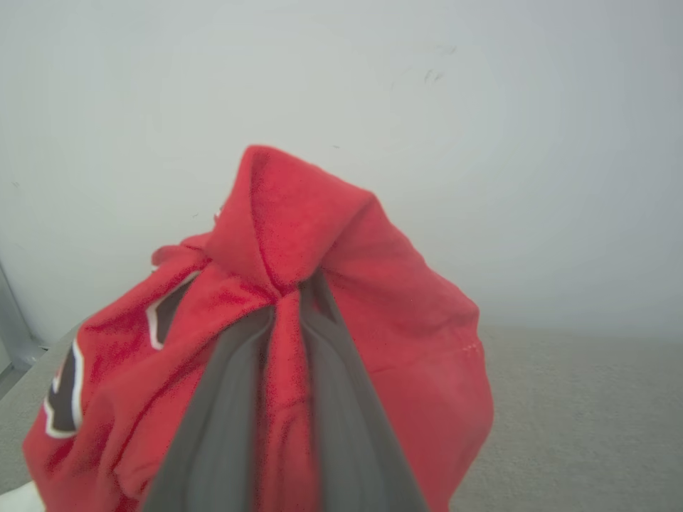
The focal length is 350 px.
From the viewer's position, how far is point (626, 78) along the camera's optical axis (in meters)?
0.420

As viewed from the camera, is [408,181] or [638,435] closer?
[638,435]

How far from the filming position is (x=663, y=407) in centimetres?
33.3

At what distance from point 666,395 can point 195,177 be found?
0.589 meters

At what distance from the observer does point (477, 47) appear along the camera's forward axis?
1.335 feet

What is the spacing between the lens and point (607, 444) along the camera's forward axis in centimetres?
29.3

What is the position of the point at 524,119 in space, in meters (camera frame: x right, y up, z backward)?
(0.222, 0.167, -0.444)

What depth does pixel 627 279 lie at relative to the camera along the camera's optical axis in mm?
546

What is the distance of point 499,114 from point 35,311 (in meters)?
0.880

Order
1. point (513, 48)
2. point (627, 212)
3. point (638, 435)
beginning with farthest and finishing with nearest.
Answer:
1. point (627, 212)
2. point (513, 48)
3. point (638, 435)

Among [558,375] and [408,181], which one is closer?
[558,375]

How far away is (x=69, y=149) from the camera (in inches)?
18.52

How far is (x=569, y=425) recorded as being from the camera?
12.03 inches

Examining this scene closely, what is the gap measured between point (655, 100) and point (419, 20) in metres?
0.296

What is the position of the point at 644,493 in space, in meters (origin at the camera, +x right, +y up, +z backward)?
(0.213, -0.167, -0.260)

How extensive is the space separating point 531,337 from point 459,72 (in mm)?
315

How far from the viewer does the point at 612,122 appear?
0.443m

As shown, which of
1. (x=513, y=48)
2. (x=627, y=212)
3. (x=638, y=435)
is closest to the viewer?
(x=638, y=435)

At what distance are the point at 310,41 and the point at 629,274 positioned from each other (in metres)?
0.551

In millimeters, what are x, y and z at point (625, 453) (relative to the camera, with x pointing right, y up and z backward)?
(218, -152, -286)

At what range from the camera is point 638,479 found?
0.268 metres

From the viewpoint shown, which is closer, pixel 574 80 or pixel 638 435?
pixel 638 435

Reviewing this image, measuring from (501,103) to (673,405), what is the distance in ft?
1.152
